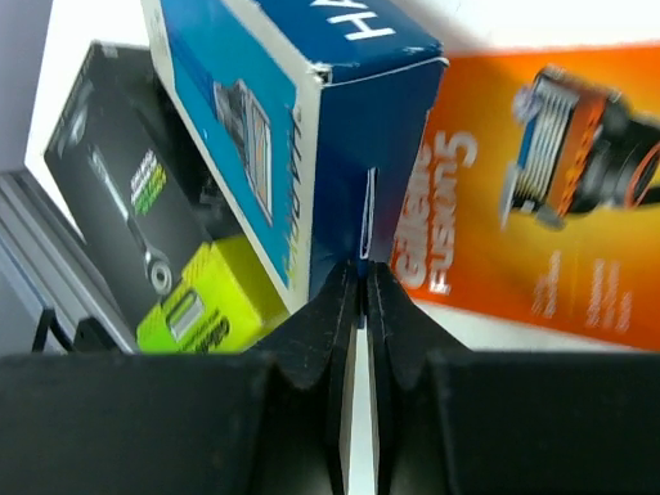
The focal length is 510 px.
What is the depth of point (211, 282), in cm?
24.1
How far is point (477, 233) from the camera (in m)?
0.193
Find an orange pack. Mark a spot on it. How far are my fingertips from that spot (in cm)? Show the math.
Where the fingertips would meet: at (353, 264), depth ≈ 14.9 cm
Orange pack: at (593, 189), depth ≈ 16.7 cm
Ahead = object depth - fingertip depth = 16.7 - 14.9 = 1.8 cm
Right of the fingertips ≈ 7.9 cm
Down from the fingertips ≈ -2.2 cm
Total distance = √(ahead² + right² + down²) = √(1.8² + 7.9² + (-2.2)²) = 8.4 cm
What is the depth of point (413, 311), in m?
0.100
